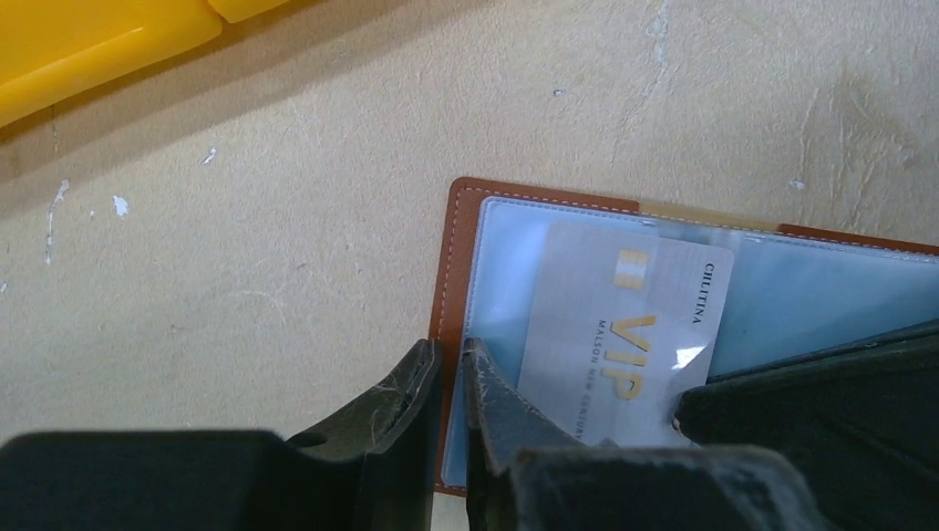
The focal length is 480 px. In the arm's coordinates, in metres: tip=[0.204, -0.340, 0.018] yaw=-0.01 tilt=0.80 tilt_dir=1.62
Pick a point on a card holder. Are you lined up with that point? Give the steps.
Card holder: at (829, 288)
Going straight down, the gripper lands at: (454, 344)
Gap right in the image: about 0.113 m
Gap up in the image: about 0.019 m
Image right, in the arm's axes = (cos(yaw), sin(yaw)) = (cos(-0.01), sin(-0.01)) = (1.000, -0.010)
Image up, in the arm's axes = (-sin(yaw), cos(yaw)) = (0.010, 1.000)
Move = gap right * image right + gap up * image up = 0.113 * (1.000, -0.010) + 0.019 * (0.010, 1.000) = (0.113, 0.018) m
New position = tip + move = (0.204, -0.340) + (0.113, 0.018) = (0.317, -0.322) m
Distance to move = sqrt(0.113^2 + 0.018^2) = 0.114 m
Lined up (within 0.02 m)? 0.114 >= 0.02, so no
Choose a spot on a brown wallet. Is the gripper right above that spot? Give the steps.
Brown wallet: at (471, 190)
Going straight down, the gripper lands at: (454, 344)
Gap right in the image: about 0.005 m
Gap up in the image: about 0.050 m
Image right, in the arm's axes = (cos(yaw), sin(yaw)) = (cos(-0.01), sin(-0.01)) = (1.000, -0.010)
Image up, in the arm's axes = (-sin(yaw), cos(yaw)) = (0.010, 1.000)
Move = gap right * image right + gap up * image up = 0.005 * (1.000, -0.010) + 0.050 * (0.010, 1.000) = (0.005, 0.050) m
New position = tip + move = (0.204, -0.340) + (0.005, 0.050) = (0.209, -0.290) m
Distance to move = sqrt(0.005^2 + 0.050^2) = 0.050 m
Lined up (within 0.02 m)? 0.050 >= 0.02, so no
